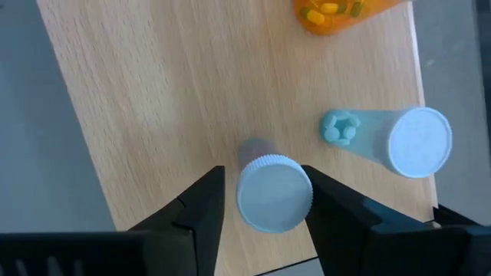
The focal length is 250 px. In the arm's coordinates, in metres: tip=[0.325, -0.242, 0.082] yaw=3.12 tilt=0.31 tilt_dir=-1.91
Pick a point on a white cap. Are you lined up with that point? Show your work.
White cap: at (275, 195)
Where the gripper would land: (268, 180)
Error right in the image ≈ -0.003 m
Error up in the image ≈ 0.002 m
Image right, in the arm's axes = (cos(yaw), sin(yaw)) = (cos(3.12), sin(3.12)) = (-1.000, 0.022)
Image up, in the arm's axes = (-sin(yaw), cos(yaw)) = (-0.022, -1.000)
Move = error right × image right + error up × image up = -0.003 × (-1.000, 0.022) + 0.002 × (-0.022, -1.000) = (0.003, -0.002) m
New position = tip + move = (0.325, -0.242) + (0.003, -0.002) = (0.328, -0.244) m
Distance to move = √(0.003² + (-0.002)²) = 0.004 m
Lined up (within 0.02 m)? 0.004 < 0.02, so yes
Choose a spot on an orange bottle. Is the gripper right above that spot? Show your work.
Orange bottle: at (326, 15)
Where the gripper would land: (268, 180)
Error right in the image ≈ 0.033 m
Error up in the image ≈ 0.080 m
Image right, in the arm's axes = (cos(yaw), sin(yaw)) = (cos(3.12), sin(3.12)) = (-1.000, 0.022)
Image up, in the arm's axes = (-sin(yaw), cos(yaw)) = (-0.022, -1.000)
Move = error right × image right + error up × image up = 0.033 × (-1.000, 0.022) + 0.080 × (-0.022, -1.000) = (-0.035, -0.079) m
New position = tip + move = (0.325, -0.242) + (-0.035, -0.079) = (0.290, -0.321) m
Distance to move = √((-0.035)² + (-0.079)²) = 0.086 m
Lined up (within 0.02 m)? 0.086 ≥ 0.02, so no
